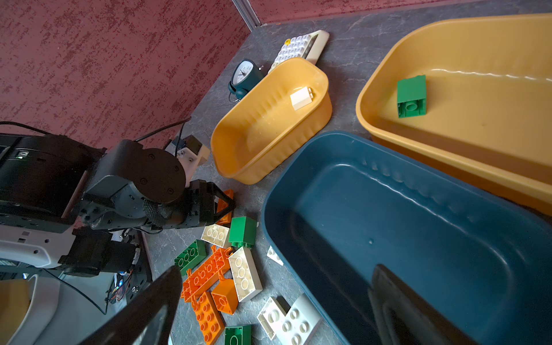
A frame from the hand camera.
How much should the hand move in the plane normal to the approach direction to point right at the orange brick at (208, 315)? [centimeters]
The gripper should go 10 centimeters to the left and 24 centimeters down.
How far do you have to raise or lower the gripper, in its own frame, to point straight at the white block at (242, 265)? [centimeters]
For the arm to point straight at the white block at (242, 265), its up/down shift in the gripper's frame is 17 centimeters down.
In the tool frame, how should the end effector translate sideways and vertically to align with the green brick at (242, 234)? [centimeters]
To line the gripper up with the green brick at (242, 234) in its own frame, it should move 5 centimeters to the left and 14 centimeters down.
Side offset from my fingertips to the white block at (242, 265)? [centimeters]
Approximately 5 centimeters to the left.
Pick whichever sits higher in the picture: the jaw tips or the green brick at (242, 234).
In the picture, the green brick at (242, 234) appears higher than the jaw tips.
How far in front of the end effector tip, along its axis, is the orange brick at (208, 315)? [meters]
Roughly 0.11 meters ahead of the tips.
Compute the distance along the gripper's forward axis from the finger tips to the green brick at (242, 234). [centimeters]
17 centimeters from the fingertips.
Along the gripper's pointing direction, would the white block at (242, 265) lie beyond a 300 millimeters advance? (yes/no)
No.
